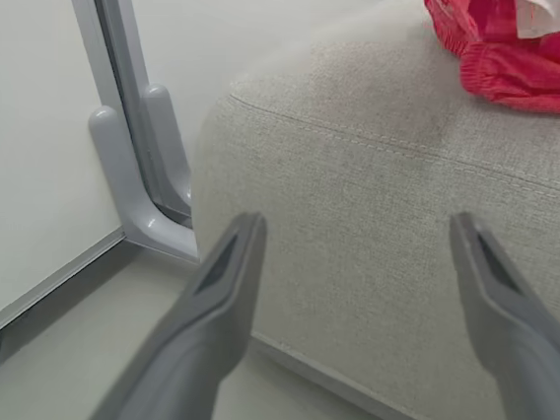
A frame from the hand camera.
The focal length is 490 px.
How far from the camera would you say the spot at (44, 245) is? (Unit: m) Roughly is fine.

Looks like 0.61 m.

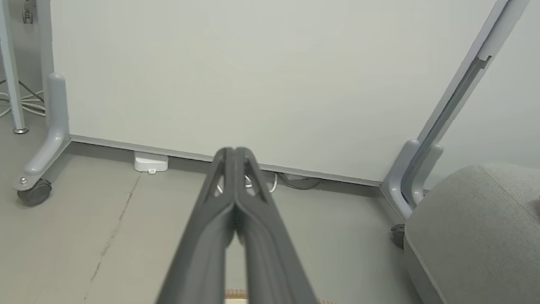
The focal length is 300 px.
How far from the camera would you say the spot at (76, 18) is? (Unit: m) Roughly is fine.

Looks like 0.59 m.

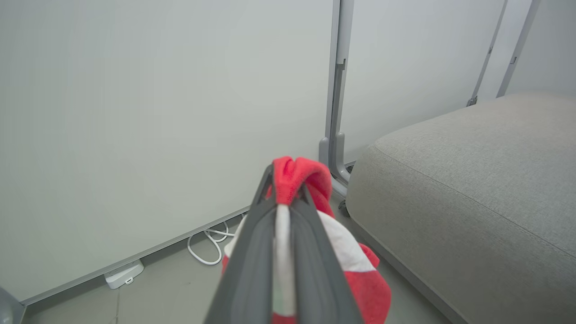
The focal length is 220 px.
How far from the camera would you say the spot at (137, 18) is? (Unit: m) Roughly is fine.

Looks like 0.40 m.

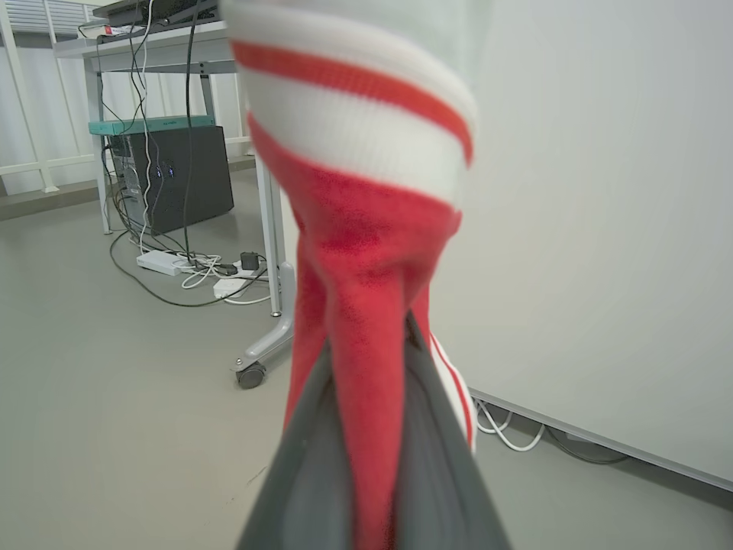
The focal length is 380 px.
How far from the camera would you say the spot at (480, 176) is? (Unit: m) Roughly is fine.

Looks like 0.59 m.

